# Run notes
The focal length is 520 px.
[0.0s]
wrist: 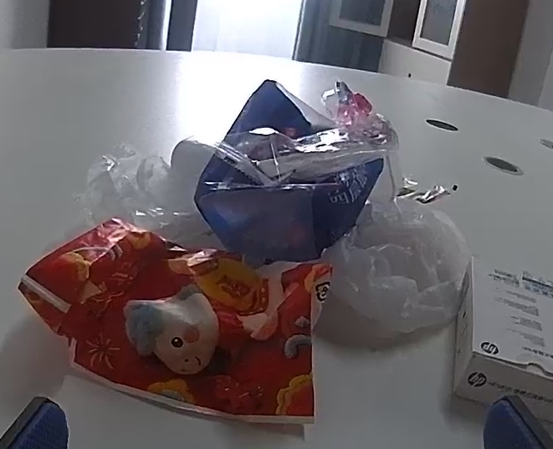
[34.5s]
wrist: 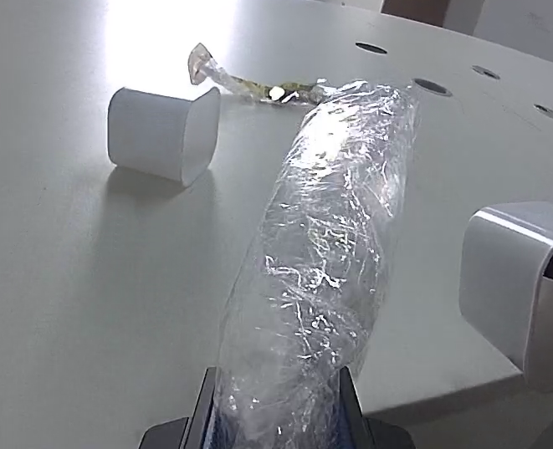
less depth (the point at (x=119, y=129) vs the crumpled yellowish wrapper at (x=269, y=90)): point at (x=119, y=129)
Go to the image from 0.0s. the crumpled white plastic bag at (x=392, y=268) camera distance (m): 0.306
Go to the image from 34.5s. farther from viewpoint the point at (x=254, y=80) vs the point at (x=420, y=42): point at (x=420, y=42)
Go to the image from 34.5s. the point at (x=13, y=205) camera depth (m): 0.288
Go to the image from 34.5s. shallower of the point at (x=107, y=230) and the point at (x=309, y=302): point at (x=309, y=302)
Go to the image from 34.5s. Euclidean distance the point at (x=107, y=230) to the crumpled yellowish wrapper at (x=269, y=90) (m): 0.303
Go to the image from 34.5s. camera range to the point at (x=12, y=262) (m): 0.246
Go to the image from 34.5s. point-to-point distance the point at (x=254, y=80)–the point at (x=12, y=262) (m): 0.388
